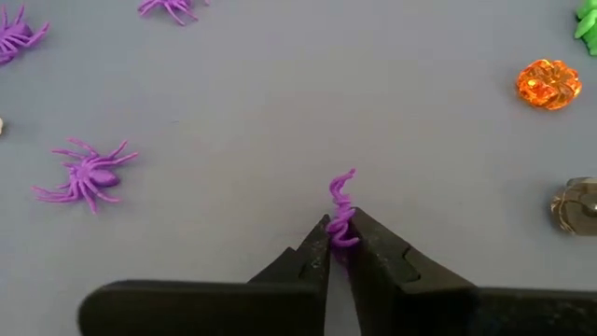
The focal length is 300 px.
Q1. Can you tell how far the spider at pixel [342, 214] is from the camera? In cm, please. Just the number.
A1. 10

Q2. Estimate the distance between the camera and the dark skull at pixel [577, 202]. In cm, please. Just the number.
A2. 11

Q3. How far are the dark skull at pixel [577, 202] and the orange pumpkin at pixel [548, 83] from each other? In cm, please. Just the number.
A3. 5

Q4. Looking at this photo, would you say the orange pumpkin at pixel [548, 83] is nearer to the camera than point [337, 222]?
A4. No.

Q5. I'd like to know which is nearer the camera: point [385, 26] or point [196, 124].
A5. point [196, 124]

Q6. Need depth of point [328, 226] from the camera. In cm, please. Just the number.
A6. 9

Q7. Estimate how far from the lens point [140, 218] is. In cm, please. Just the number.
A7. 10

Q8. The spider at pixel [342, 214] to point [120, 269], how far? In cm, please. Just the number.
A8. 7

